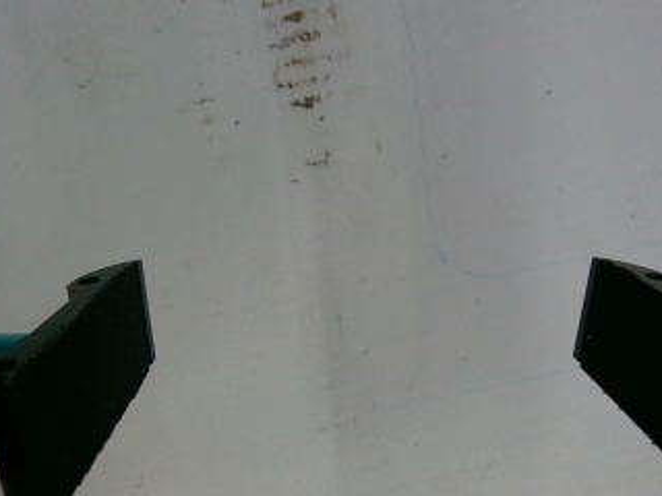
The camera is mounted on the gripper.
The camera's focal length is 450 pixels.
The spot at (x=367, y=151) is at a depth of 25.8 cm.
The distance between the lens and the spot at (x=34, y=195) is 24.0 cm.
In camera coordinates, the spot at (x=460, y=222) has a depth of 27.1 cm.
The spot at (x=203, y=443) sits 27.2 cm from the camera.
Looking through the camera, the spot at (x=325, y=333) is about 27.1 cm away.
